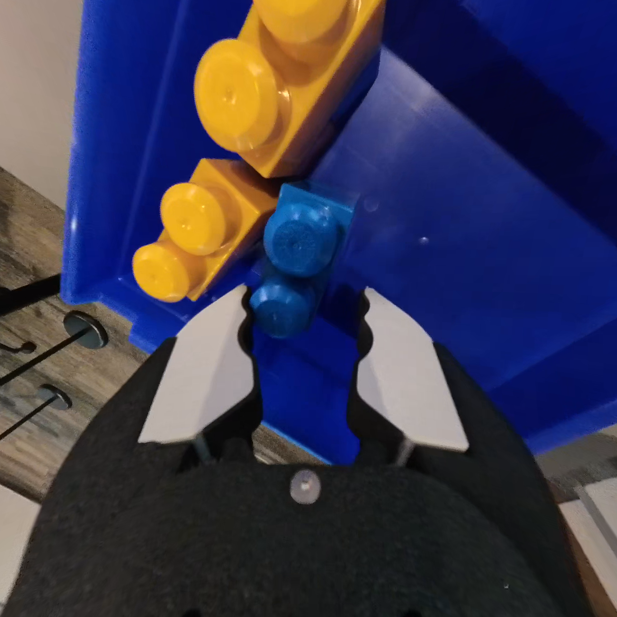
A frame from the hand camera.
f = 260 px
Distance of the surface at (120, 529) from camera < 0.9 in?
No
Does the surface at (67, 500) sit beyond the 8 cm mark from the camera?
No
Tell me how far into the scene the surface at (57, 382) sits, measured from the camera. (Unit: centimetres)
About 177.9 cm.
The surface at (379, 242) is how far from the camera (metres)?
The camera is 0.181 m from the surface at (379, 242).
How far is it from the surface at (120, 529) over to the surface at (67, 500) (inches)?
About 0.6 in.
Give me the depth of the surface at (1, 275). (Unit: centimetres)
136.7 cm.
